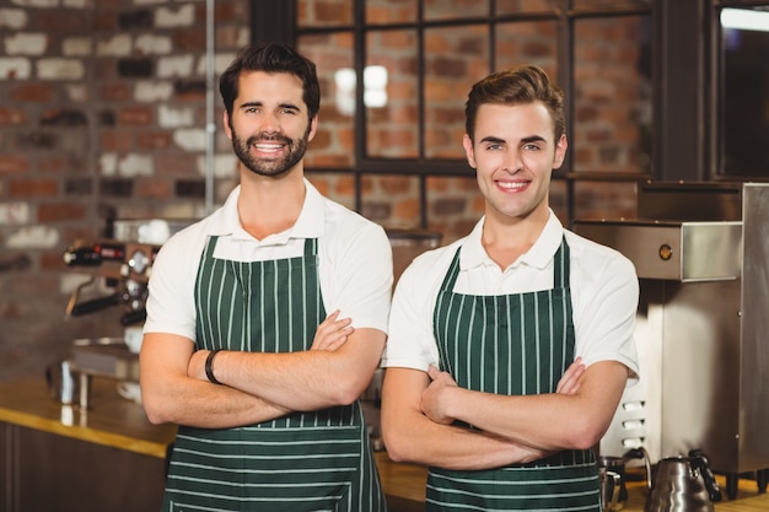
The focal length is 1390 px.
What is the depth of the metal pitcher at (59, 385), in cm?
405.1
